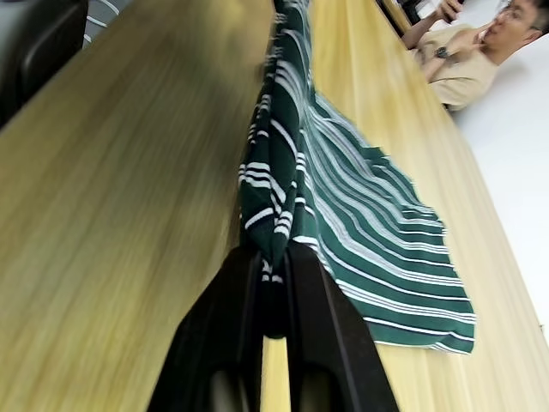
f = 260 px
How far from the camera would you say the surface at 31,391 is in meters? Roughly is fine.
0.08 metres
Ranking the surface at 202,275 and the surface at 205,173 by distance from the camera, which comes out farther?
The surface at 205,173
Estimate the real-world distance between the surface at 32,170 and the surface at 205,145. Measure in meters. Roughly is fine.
0.09 metres
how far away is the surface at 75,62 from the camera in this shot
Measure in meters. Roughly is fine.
0.14 metres
